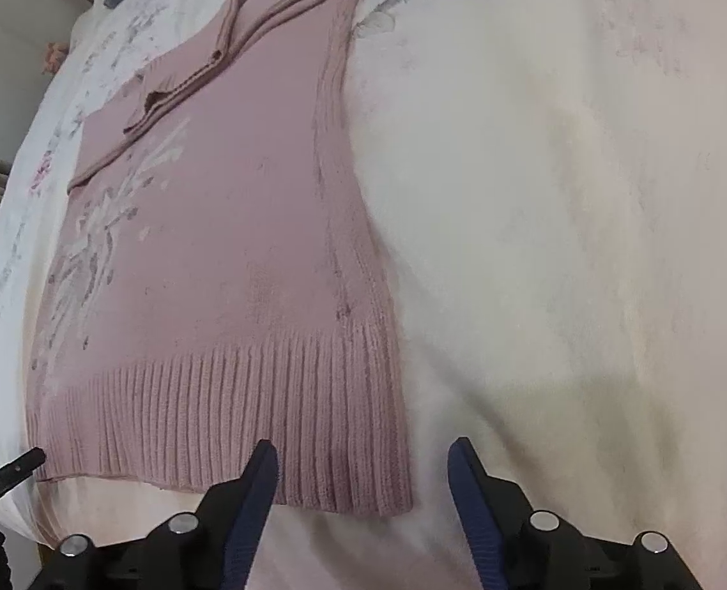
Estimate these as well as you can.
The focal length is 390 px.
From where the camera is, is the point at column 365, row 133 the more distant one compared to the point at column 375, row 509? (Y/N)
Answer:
Y
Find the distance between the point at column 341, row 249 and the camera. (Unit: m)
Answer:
I'd say 0.164 m.
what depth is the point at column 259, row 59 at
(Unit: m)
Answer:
That's 0.265 m.
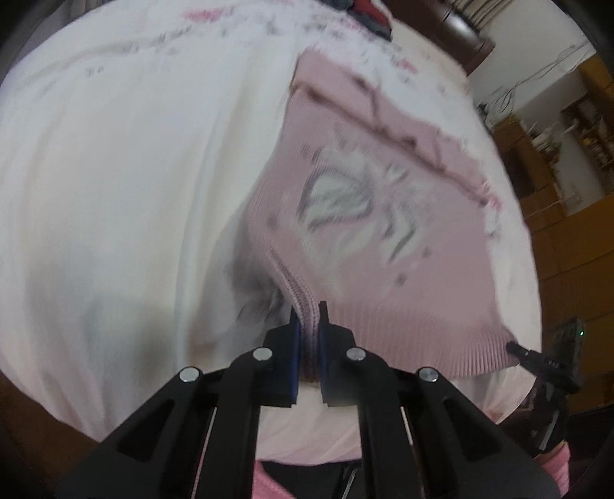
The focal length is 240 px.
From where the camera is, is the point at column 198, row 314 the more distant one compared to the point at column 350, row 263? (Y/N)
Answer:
N
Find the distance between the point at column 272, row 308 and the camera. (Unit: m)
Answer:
I'd say 0.161 m.
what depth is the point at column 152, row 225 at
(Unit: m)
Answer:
That's 0.141 m.
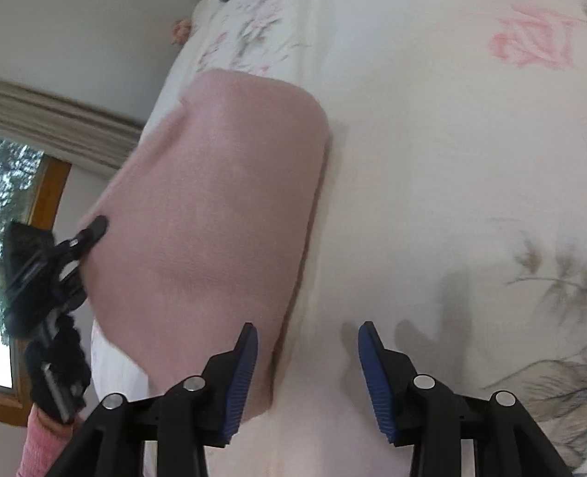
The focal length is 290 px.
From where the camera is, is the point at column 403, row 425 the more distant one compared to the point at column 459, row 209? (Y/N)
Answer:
N
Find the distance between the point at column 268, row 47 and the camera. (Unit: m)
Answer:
I'd say 0.386 m.
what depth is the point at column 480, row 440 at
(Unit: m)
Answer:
That's 0.053 m.
